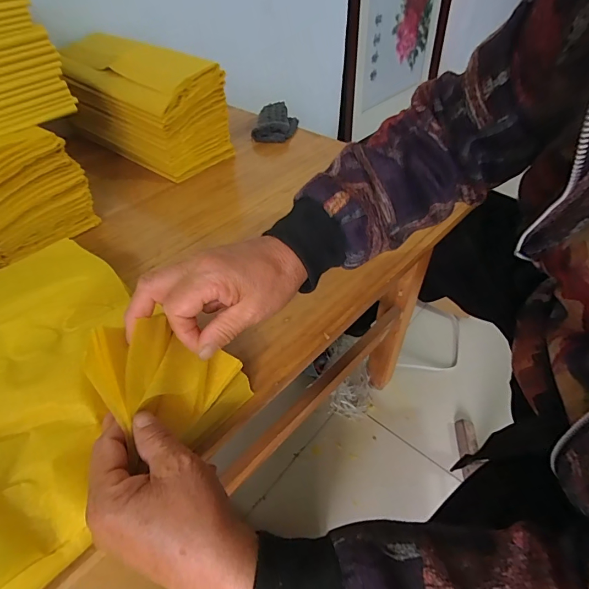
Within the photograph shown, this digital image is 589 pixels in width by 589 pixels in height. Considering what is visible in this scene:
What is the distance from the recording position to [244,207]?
0.512 meters

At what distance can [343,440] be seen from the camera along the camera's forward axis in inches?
29.75

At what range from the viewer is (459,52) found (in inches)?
67.82

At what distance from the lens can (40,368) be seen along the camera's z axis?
279mm

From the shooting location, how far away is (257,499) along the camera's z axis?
0.682m

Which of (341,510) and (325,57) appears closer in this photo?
(341,510)

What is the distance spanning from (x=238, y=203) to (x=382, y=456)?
0.548 m

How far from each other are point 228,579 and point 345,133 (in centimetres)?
150.1

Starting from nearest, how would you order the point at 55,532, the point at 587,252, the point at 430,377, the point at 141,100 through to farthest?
1. the point at 55,532
2. the point at 587,252
3. the point at 141,100
4. the point at 430,377

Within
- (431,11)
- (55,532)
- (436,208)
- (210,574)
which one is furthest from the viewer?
(431,11)

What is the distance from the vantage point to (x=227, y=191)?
0.547 meters

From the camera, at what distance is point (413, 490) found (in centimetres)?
68.1

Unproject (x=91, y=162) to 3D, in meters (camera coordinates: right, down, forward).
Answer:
(-0.344, -0.223, 0.623)

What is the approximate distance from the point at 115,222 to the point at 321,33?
0.961m

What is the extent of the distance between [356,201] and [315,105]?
3.772 ft

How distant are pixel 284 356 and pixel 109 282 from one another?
18.9 cm

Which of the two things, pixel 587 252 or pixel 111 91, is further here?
pixel 111 91

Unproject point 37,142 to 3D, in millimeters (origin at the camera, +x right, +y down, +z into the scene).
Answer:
(-278, -164, 397)

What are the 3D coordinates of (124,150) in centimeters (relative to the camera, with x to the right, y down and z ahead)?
(-28.0, -23.5, 60.8)

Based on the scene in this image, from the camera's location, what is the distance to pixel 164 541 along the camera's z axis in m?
0.188

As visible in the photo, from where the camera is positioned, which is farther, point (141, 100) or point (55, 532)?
point (141, 100)

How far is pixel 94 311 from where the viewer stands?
13.33 inches

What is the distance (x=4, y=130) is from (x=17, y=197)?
0.258 feet
